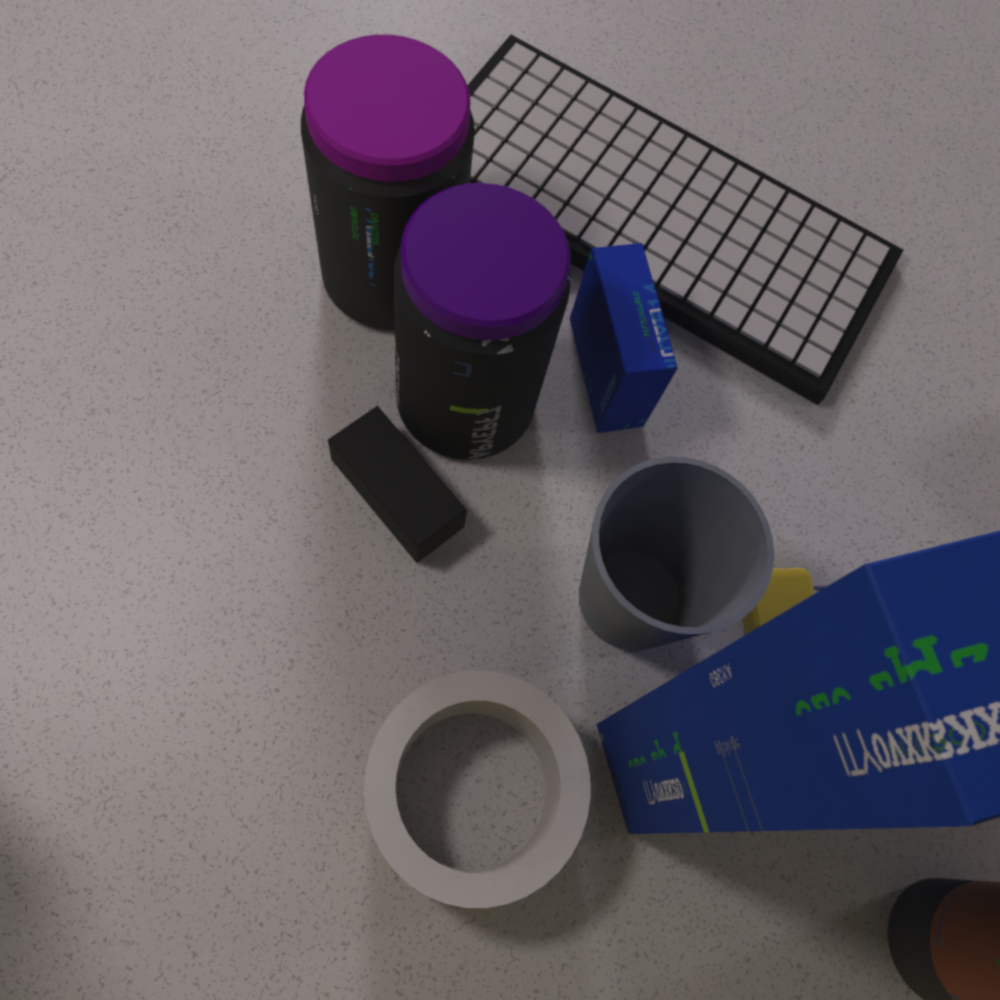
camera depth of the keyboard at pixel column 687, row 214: 58 centimetres
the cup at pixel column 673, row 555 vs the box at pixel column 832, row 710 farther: the cup
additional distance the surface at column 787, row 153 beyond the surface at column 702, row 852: 16 centimetres
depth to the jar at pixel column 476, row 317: 39 centimetres
